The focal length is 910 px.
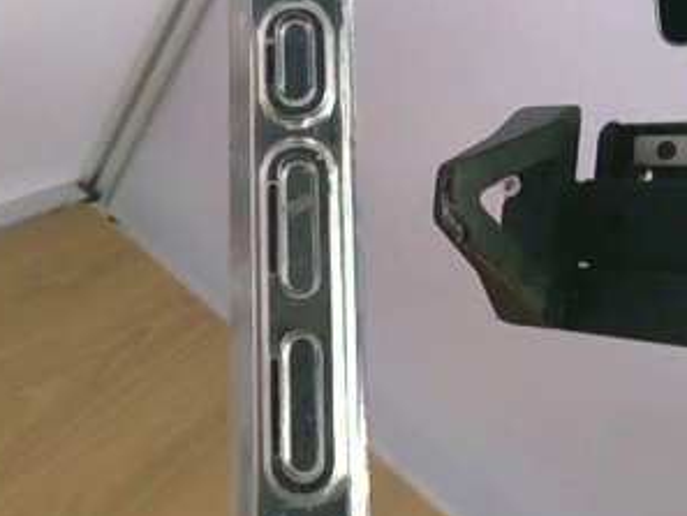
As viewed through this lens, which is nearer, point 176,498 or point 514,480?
point 176,498

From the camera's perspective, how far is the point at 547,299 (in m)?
0.251

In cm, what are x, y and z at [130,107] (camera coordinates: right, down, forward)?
(-19.1, -13.4, 81.2)

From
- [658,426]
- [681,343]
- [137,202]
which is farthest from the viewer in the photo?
[137,202]

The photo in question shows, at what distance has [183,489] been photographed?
61.6 cm

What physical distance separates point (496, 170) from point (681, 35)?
0.264 feet

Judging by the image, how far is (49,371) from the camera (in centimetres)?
63.1

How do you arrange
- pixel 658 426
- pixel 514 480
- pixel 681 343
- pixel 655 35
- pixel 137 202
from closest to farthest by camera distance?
pixel 681 343 → pixel 655 35 → pixel 658 426 → pixel 514 480 → pixel 137 202

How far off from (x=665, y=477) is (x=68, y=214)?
1.781 feet

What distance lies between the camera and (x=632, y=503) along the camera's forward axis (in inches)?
29.52

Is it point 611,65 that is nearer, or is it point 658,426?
point 611,65

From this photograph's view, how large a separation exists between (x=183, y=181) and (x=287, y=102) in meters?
0.771

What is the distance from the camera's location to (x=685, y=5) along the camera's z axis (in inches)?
10.29

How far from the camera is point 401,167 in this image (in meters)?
0.747

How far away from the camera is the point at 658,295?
254mm

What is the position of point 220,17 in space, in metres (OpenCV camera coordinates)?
(-0.104, -0.202, 0.769)

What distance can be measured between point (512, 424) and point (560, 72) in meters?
0.292

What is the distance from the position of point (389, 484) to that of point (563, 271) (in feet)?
1.680

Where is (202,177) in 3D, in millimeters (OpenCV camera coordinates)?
(-128, -73, 822)

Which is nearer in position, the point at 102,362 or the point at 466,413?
the point at 102,362

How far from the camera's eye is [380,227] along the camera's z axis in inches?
30.25

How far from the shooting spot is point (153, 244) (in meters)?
0.864

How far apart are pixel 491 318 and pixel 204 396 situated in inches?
9.54
